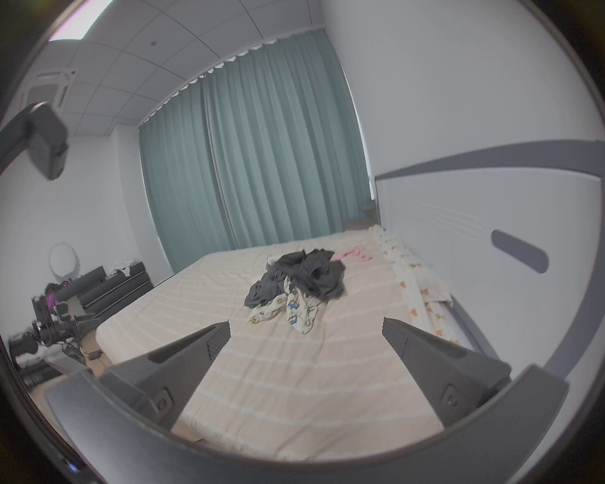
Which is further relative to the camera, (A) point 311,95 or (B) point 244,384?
(A) point 311,95

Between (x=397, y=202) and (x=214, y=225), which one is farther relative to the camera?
(x=214, y=225)

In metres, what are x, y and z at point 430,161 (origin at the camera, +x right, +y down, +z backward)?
(0.447, -0.281, -0.439)

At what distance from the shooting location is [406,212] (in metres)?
0.727

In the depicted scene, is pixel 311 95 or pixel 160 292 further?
pixel 311 95

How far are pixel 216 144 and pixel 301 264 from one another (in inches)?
76.43

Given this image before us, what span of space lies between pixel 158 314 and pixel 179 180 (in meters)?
1.982

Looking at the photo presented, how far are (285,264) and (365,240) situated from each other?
475 mm

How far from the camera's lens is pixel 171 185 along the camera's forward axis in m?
1.951

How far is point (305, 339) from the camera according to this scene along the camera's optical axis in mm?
452

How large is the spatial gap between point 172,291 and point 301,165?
5.374 ft

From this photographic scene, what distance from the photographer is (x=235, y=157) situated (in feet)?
5.533

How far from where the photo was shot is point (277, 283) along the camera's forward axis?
65.7 centimetres

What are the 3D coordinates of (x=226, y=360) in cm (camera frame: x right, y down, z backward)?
(-23.6, 37.0, -41.1)

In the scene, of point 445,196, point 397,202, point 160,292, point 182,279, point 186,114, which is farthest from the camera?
point 186,114

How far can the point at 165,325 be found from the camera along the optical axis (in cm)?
60.5

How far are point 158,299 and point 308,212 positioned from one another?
157.4cm

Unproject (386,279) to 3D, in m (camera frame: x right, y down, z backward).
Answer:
(0.287, 0.125, -0.506)

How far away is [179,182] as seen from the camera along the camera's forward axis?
191.6 cm

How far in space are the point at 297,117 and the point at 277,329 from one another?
186.1 centimetres

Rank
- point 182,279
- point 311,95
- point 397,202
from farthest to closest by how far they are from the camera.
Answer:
point 311,95 > point 182,279 > point 397,202

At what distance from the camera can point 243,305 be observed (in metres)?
0.701

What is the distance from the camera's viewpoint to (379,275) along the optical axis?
0.528 m
